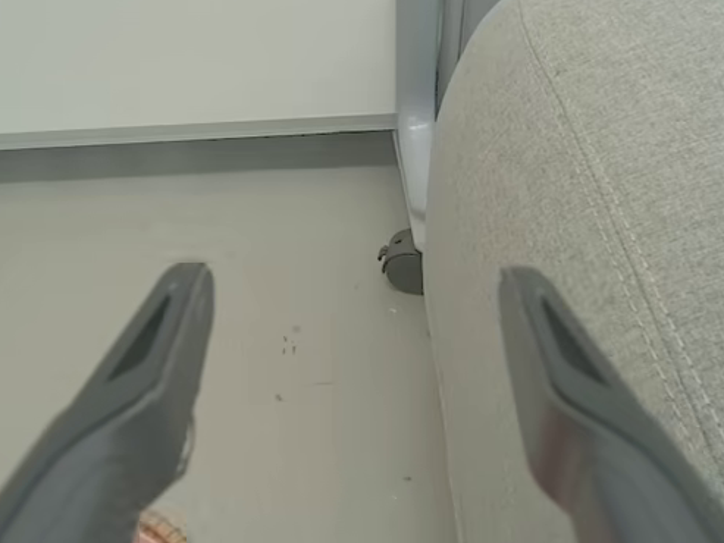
The surface at column 310, row 235 has a depth from the camera of 74 centimeters.
The camera sees the surface at column 674, row 333 at a depth of 23 centimeters.
The surface at column 312, row 386 lies at roughly 61 centimeters from the camera.
Between the surface at column 429, row 220 and the surface at column 671, row 194, the nearer to the camera turns out to be the surface at column 671, row 194.
